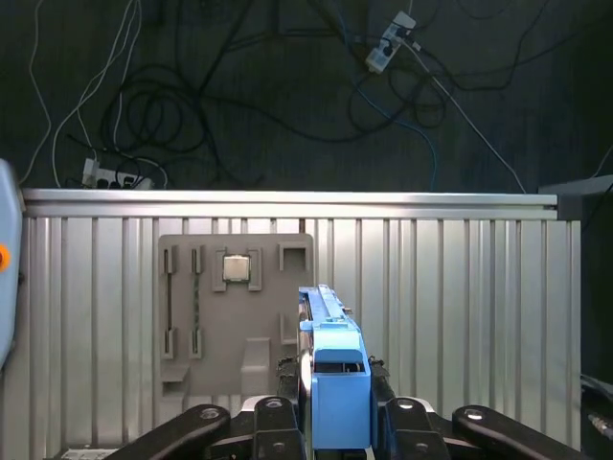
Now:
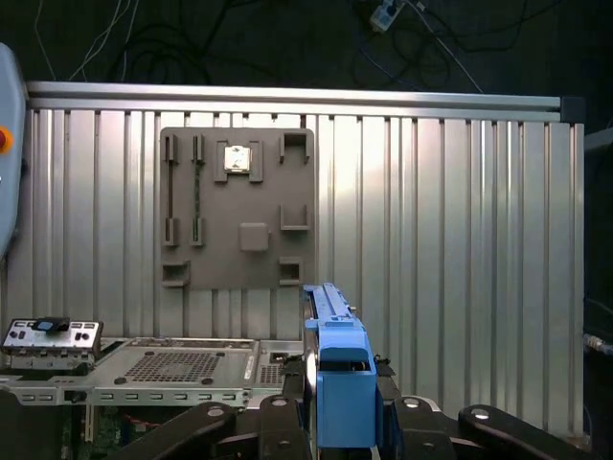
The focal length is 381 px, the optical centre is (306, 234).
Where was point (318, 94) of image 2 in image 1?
[317, 197]
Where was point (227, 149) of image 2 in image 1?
[226, 258]
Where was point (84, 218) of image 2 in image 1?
[82, 326]
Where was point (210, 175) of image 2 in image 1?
[209, 285]
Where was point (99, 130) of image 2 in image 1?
[96, 237]
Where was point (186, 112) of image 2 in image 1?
[184, 218]
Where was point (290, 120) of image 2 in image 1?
[289, 225]
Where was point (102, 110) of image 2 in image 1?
[99, 217]
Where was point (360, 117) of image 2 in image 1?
[359, 219]
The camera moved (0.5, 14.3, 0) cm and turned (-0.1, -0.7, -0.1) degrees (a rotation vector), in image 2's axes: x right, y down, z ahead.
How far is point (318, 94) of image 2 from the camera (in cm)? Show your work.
Same point in image 1: (317, 197)
Lens distortion: small
With the camera's turn undone = (317, 197) rotated by (0.1, 0.7, 0.1) degrees = (322, 196)
Disparity in y = 196 - 94 = 102 px
Pixels from centre = 196 - 234 = -38 px
Depth = (focal length * move down - pixels from centre * move ahead) / disparity = (381 * 14.3 - (-38) * 0) / 102 = (5448.3 - 0) / 102 = 5448.3 / 102 = 53.4 cm
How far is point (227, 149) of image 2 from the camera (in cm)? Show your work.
Same point in image 1: (226, 258)
Lens distortion: small
With the camera's turn undone = (226, 258) rotated by (0.1, 0.7, 0.1) degrees = (231, 257)
Disparity in y = 257 - 149 = 108 px
Pixels from centre = 257 - 234 = 23 px
Depth = (focal length * move down - pixels from centre * move ahead) / disparity = (381 * 14.3 - 23 * 0) / 108 = (5448.3 - 0) / 108 = 5448.3 / 108 = 50.4 cm
